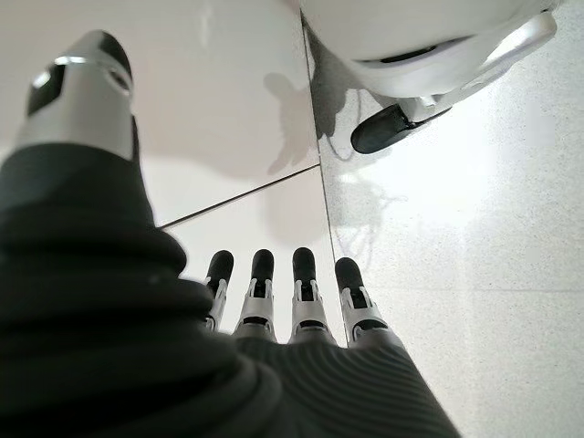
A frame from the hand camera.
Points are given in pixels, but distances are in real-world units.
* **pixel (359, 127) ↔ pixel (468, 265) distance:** 33 cm
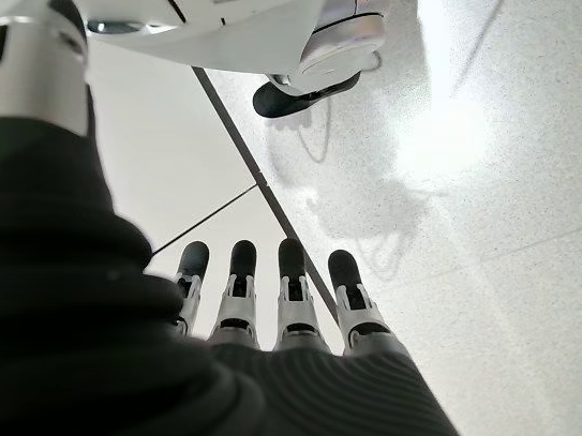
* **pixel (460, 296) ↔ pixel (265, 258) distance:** 35 cm
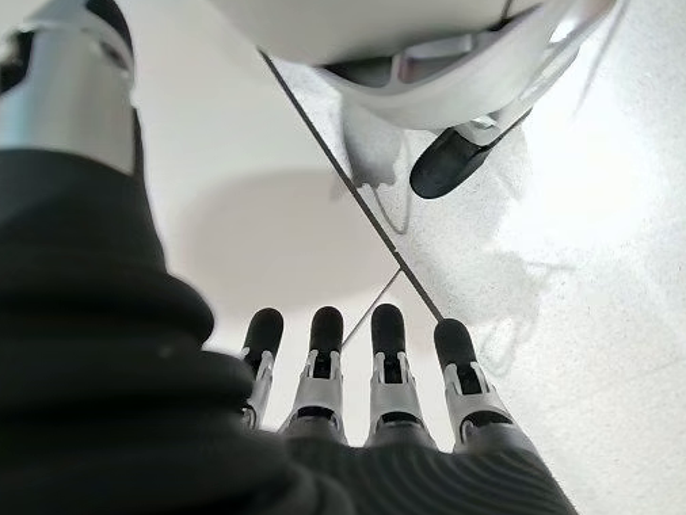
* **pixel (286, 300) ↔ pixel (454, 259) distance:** 34 cm
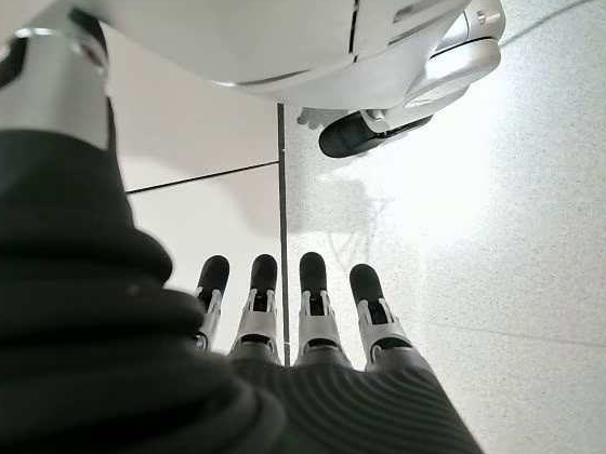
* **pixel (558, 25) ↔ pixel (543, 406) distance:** 58 cm
